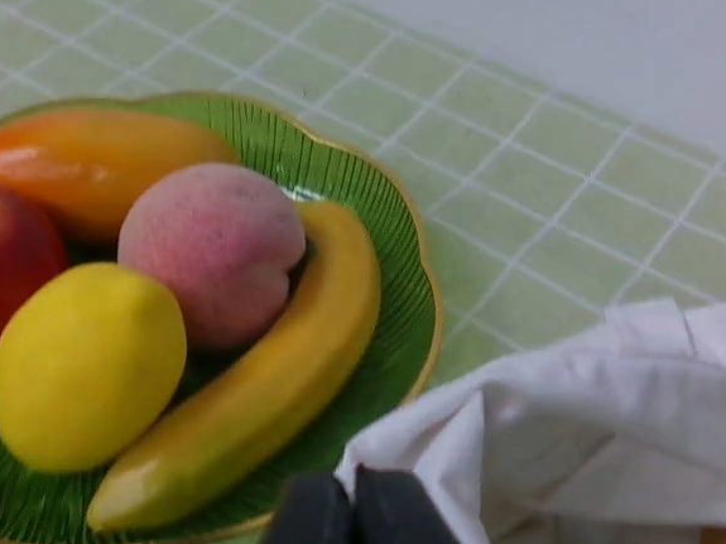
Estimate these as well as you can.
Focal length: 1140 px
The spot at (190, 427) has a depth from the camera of 42.2 centimeters.
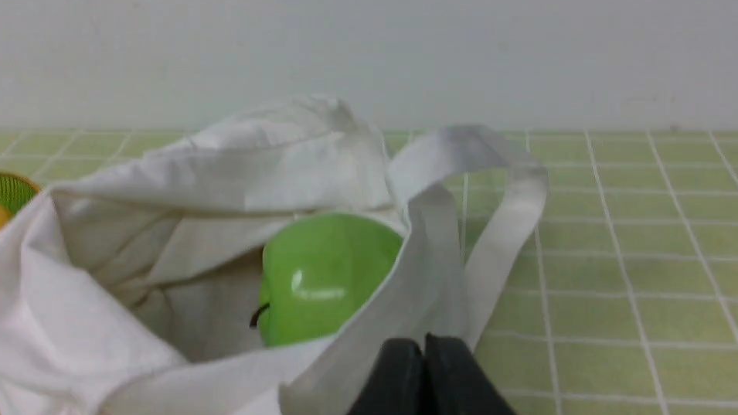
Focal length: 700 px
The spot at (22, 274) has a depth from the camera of 30.8 centimeters.
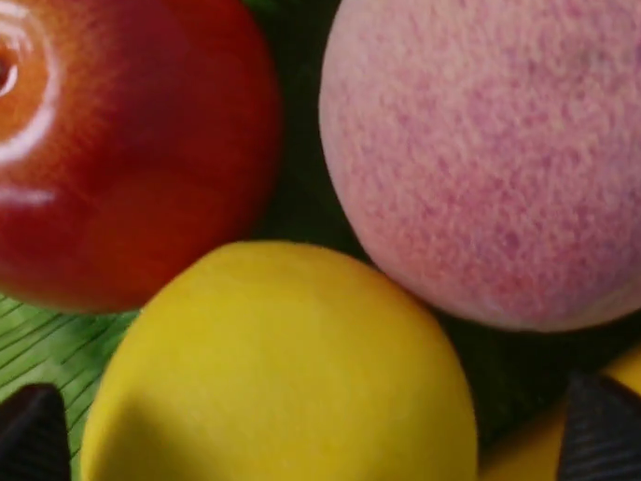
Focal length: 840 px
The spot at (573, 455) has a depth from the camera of 11.4 centimeters.
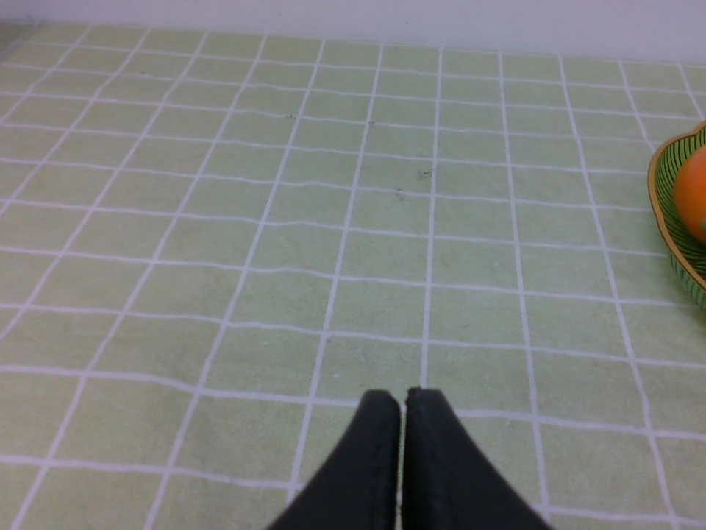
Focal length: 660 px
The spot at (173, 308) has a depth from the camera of 35.3 centimeters.
